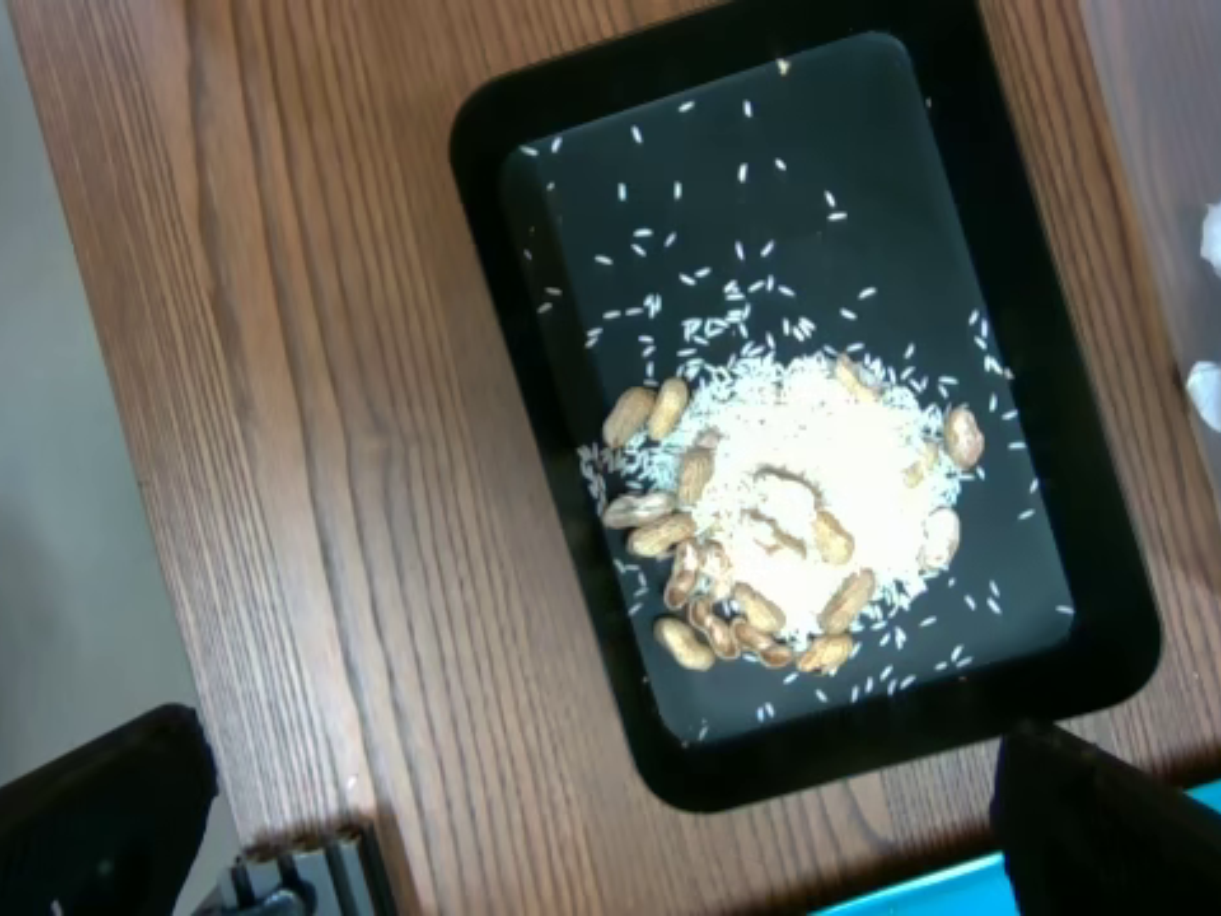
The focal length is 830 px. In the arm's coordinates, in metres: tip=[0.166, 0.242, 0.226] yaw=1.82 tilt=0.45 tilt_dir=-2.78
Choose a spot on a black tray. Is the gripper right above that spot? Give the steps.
Black tray: at (939, 240)
Where the gripper would land: (631, 540)
Offset right in the picture ≈ 0.117 m
Offset up in the picture ≈ 0.118 m
Picture right, in the arm's axes = (cos(yaw), sin(yaw)) = (cos(1.82), sin(1.82)) = (-0.247, 0.969)
Picture up, in the arm's axes = (-sin(yaw), cos(yaw)) = (-0.969, -0.247)
Move = offset right * picture right + offset up * picture up = 0.117 * (-0.247, 0.969) + 0.118 * (-0.969, -0.247) = (-0.143, 0.084) m
Goal = tip + move = (0.166, 0.242) + (-0.143, 0.084) = (0.023, 0.326) m
Length of the move = sqrt((-0.143)^2 + 0.084^2) = 0.166 m
Lined up (within 0.02 m)? 0.166 >= 0.02, so no
